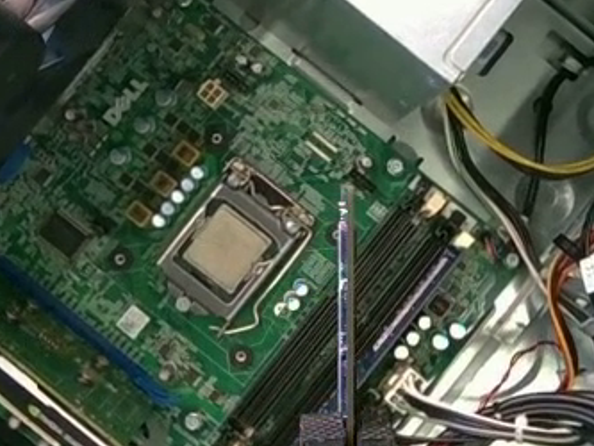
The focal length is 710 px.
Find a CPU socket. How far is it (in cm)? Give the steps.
Pixel: (247, 232)
Edge pixels: (195, 302), (279, 187)
Apparent size = sqrt((279 - 195)^2 + (302 - 187)^2) = 142 px
Real size ≈ 6.8 cm
Distance = focal length * real size / apparent size = 710 * 6.8 / 142 = 34.0 cm
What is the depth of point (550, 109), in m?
0.353
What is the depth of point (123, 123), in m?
0.343
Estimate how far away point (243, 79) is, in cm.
34.3
